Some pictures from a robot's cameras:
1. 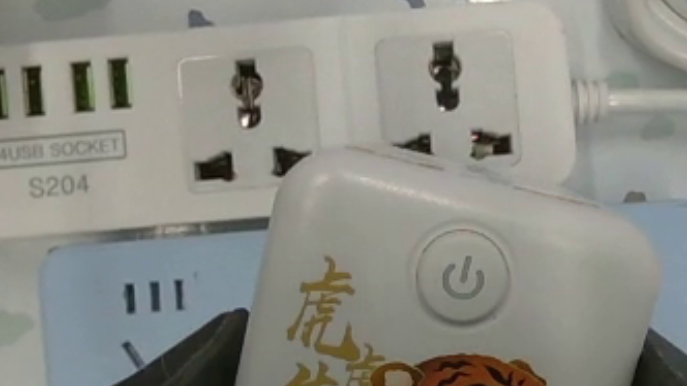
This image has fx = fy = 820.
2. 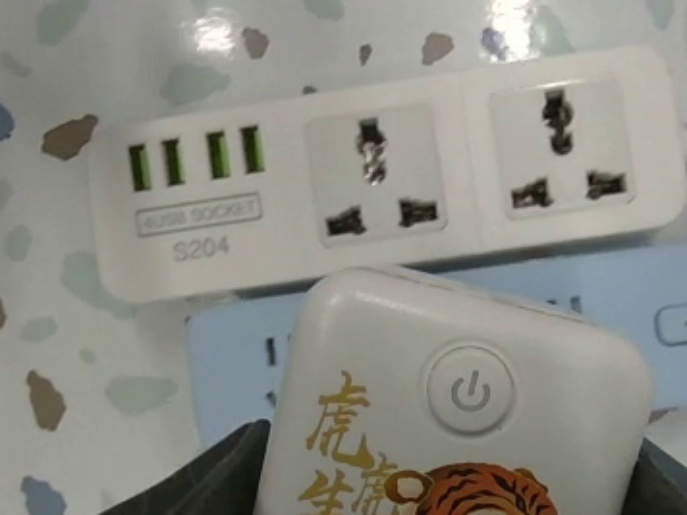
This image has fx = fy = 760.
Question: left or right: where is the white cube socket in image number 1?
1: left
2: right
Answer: 2

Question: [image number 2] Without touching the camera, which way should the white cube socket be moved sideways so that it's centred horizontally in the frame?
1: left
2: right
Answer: 1

